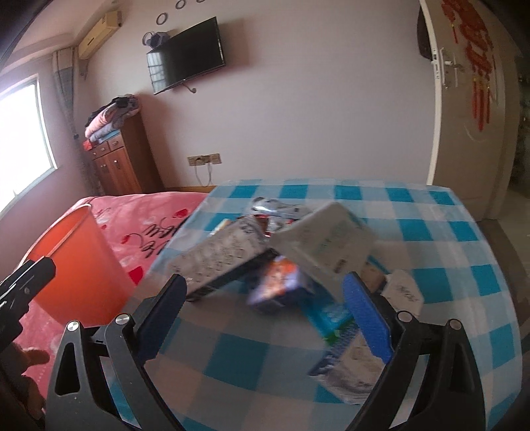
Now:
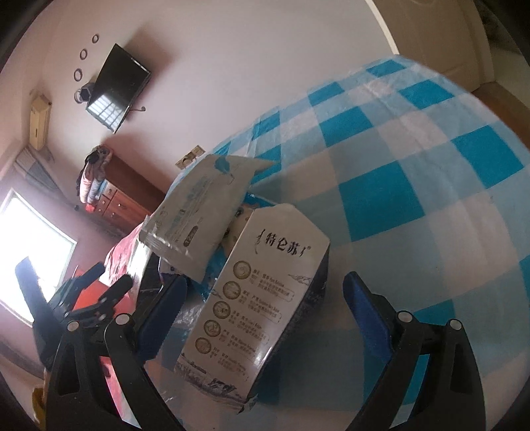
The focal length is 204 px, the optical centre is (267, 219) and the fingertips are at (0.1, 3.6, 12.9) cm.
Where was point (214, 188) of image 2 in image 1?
[354, 236]
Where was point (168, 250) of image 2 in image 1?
[313, 268]
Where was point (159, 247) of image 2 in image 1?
[302, 261]
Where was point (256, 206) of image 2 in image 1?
[375, 263]
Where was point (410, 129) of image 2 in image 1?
[452, 252]
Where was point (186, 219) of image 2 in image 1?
[332, 250]
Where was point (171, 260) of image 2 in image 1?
[318, 279]
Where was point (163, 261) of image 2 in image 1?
[306, 275]
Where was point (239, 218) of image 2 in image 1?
[366, 268]
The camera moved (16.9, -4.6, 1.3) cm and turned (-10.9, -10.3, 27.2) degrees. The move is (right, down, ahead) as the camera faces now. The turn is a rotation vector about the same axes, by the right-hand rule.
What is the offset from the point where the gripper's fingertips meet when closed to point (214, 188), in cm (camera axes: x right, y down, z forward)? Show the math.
Match in image 1: (354, 236)
Lens distortion: small
Corrected for the turn = (354, 236) rotated by (10.9, 10.3, -27.2) degrees = (391, 142)
Parallax in x = 391 − 214 = 177 px
Pixels from centre = 391 − 267 = 124 px
Depth = (focal length × move right − pixels from centre × move ahead) / parallax = (204 × 16.9 − 124 × 1.3) / 177 = (3447.6 − 161.2) / 177 = 3286.4 / 177 = 18.6 cm
Right of the camera ≈ -4.9 cm
Down from the camera ≈ -3.0 cm
Offset = (right, down, depth) − fingertips = (-4.9, -3.0, 18.6) − (0.1, 3.6, 12.9) = (-5.0, -6.6, 5.7) cm
Between the fingers? no
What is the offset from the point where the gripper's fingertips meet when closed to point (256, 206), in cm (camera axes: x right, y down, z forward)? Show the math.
Match in image 1: (375, 263)
Lens distortion: too large to triangulate
Estimated depth ≈ 17.5 cm
Right of the camera = (x − centre x) × depth / focal length = (256 − 267) × 17.5 / 204 = -0.9 cm
Down from the camera = (y − centre y) × depth / focal length = (206 − 219) × 17.5 / 204 = -1.1 cm
Offset = (right, down, depth) − fingertips = (-0.9, -1.1, 17.5) − (0.1, 3.6, 12.9) = (-1.0, -4.7, 4.6) cm
Between the fingers? no
